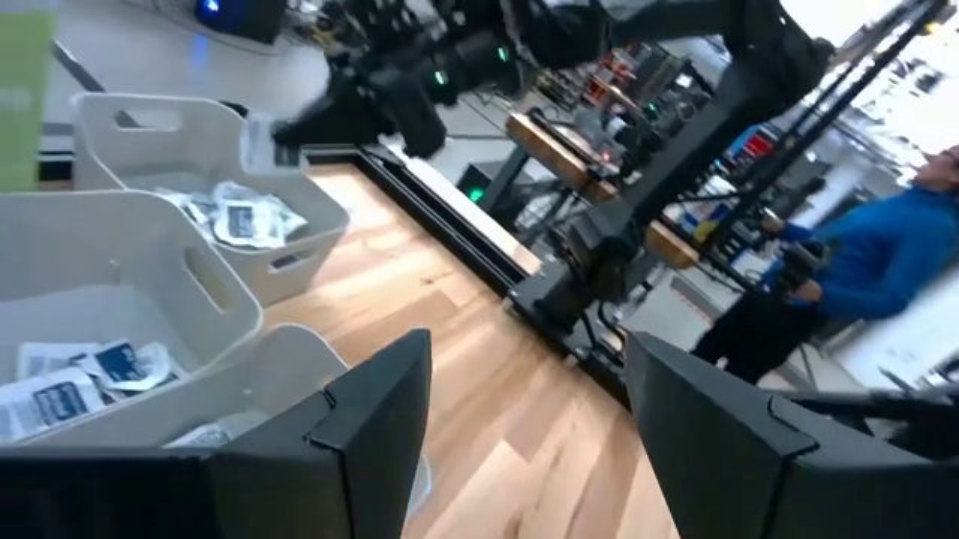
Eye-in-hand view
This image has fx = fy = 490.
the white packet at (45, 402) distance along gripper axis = 0.123 m
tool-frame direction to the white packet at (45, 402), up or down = down
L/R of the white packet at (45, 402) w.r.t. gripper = left
